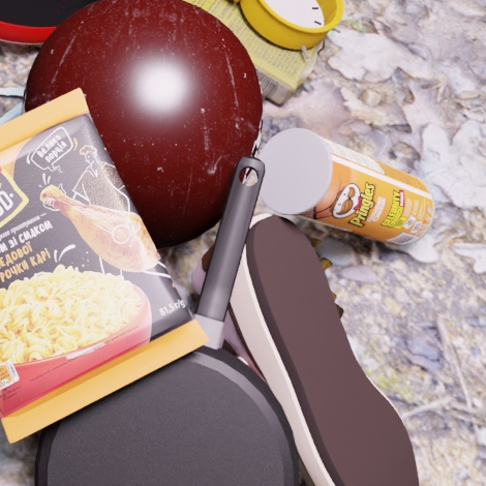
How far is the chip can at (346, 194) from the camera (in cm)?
88.5
